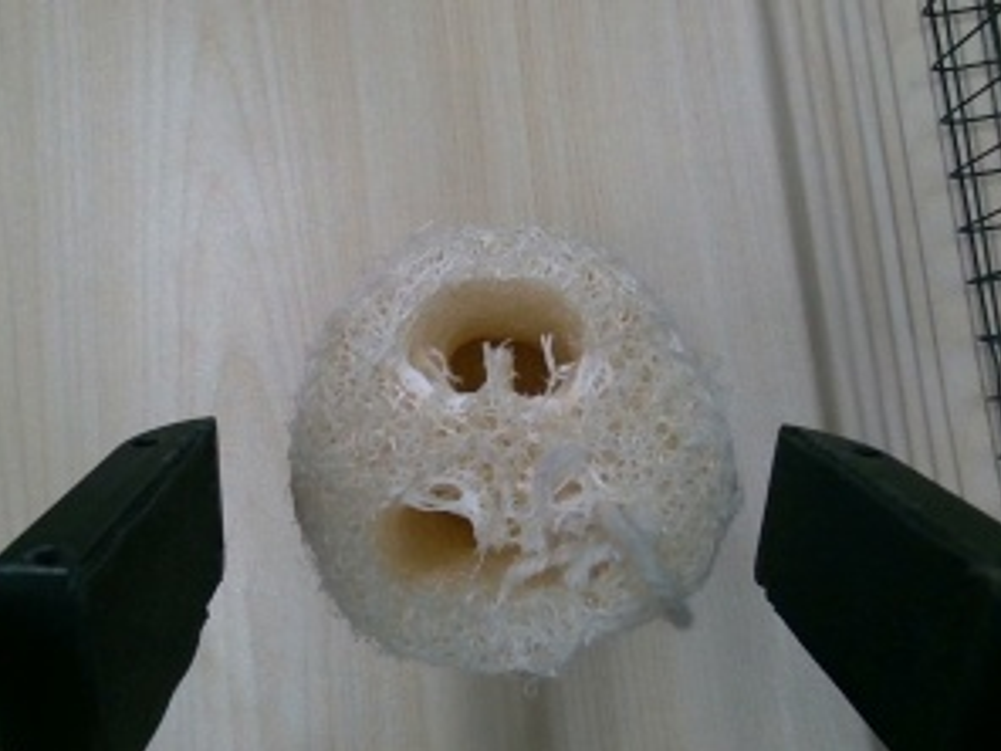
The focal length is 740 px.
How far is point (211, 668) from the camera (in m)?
0.177
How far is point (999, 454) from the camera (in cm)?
16.6
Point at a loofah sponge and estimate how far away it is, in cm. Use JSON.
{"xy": [515, 482], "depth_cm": 9.3}
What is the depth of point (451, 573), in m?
0.093
